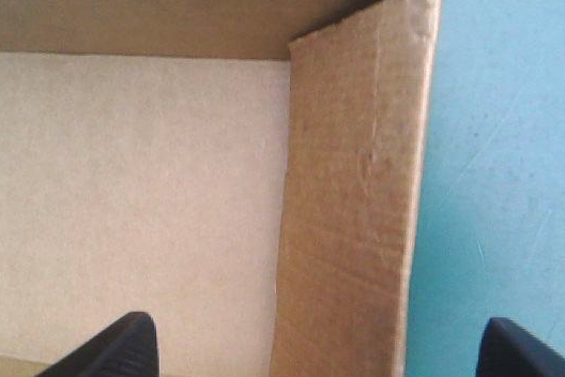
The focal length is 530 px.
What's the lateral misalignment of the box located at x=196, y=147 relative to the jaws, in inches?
2.5 inches to the left, more or less.
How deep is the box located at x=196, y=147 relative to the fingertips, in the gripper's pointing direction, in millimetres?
About 166 millimetres.
